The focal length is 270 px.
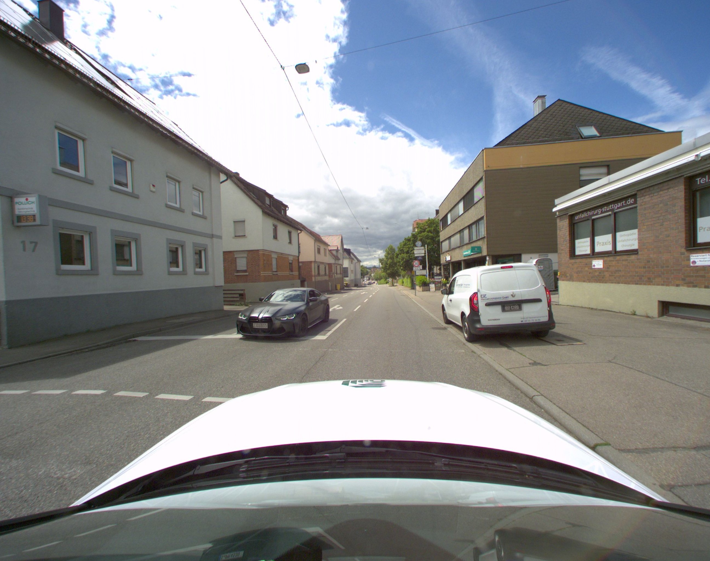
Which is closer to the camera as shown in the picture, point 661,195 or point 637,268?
point 661,195

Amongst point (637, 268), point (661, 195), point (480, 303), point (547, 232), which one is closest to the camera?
point (480, 303)

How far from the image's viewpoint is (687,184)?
6.72 metres

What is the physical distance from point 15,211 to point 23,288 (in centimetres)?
211

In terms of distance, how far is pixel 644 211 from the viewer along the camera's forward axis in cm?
777

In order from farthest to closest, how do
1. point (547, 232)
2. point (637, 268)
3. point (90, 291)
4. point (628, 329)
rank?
point (547, 232) > point (90, 291) > point (637, 268) > point (628, 329)

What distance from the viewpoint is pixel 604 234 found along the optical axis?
945 cm

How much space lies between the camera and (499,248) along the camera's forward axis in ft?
65.2

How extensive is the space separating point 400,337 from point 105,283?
34.8 feet

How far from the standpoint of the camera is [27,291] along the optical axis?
748 centimetres

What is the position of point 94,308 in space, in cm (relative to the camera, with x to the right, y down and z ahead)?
(-909, 98, 908)

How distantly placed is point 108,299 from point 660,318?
17498mm

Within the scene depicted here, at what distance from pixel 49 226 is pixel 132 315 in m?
4.17

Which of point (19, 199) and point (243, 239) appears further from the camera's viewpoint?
point (243, 239)

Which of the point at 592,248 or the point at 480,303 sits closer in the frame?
the point at 480,303

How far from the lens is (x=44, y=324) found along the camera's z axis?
306 inches

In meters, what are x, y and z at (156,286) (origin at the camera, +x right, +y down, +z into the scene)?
(-8.93, 0.32, 11.69)

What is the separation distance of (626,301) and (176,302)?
17734 mm

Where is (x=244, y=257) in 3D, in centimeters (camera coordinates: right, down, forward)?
(-955, -179, 2200)

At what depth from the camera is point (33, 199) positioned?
715cm

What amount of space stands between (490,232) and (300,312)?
17385mm

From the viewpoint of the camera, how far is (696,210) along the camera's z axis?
6.67 m

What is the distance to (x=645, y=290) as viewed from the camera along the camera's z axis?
7.83 meters
